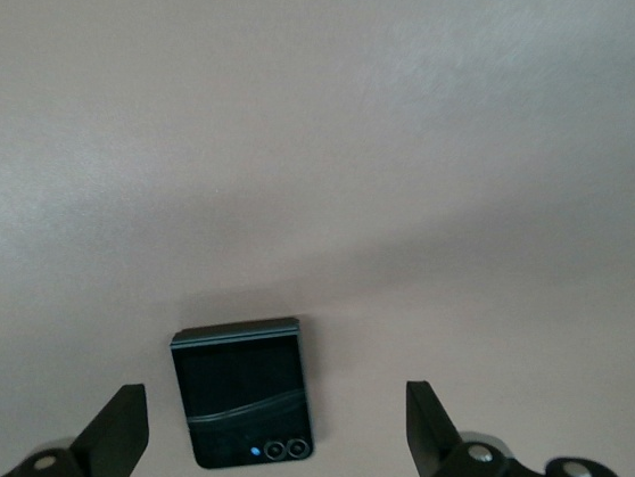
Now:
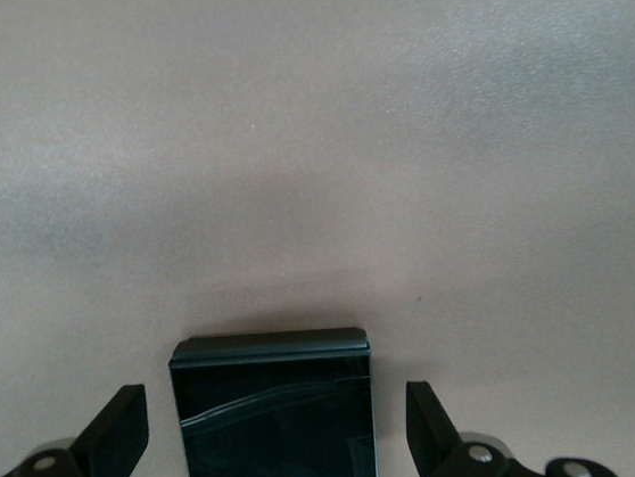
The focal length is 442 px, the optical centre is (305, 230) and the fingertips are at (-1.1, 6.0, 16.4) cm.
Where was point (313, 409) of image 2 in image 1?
[265, 372]
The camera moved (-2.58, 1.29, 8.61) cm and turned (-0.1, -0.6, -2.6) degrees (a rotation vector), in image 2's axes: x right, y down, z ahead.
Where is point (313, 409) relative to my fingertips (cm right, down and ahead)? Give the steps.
Same point in image 1: (265, 372)
Lens distortion: small
Corrected for the turn = (265, 372) rotated by (0.1, 0.6, 2.6) degrees = (263, 369)
Parallax in x = 263 - 313 = -50 px
Pixels from centre = 263 - 305 = -42 px
Depth = (focal length × move right - pixels from centre × move ahead) / parallax = (442 × (-2.58) - (-42) × 8.61) / (-50) = (-1140.36 - (-361.62)) / (-50) = -778.74 / (-50) = 15.6 cm
Right of the camera = (x - centre x) × depth / focal length = (313 - 305) × 15.6 / 442 = 0.3 cm
Down from the camera = (y - centre y) × depth / focal length = (409 - 230) × 15.6 / 442 = 6.3 cm
From the fingertips = (right, down, depth) - fingertips = (0.3, 6.3, 15.6) - (-1.1, 6.0, 16.4) = (1.4, 0.3, -0.8) cm
Between the fingers? yes
